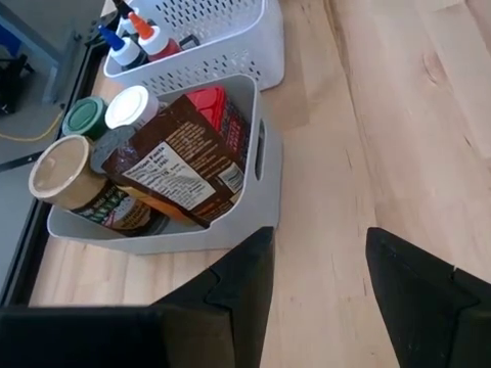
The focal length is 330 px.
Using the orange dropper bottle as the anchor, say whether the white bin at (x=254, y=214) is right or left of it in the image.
right
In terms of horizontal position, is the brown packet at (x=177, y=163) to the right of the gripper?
no
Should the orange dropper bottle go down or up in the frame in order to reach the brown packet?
down
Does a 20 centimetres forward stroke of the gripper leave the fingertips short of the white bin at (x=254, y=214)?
no
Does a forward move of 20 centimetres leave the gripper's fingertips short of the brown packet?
no
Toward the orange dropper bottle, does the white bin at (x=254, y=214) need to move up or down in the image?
up
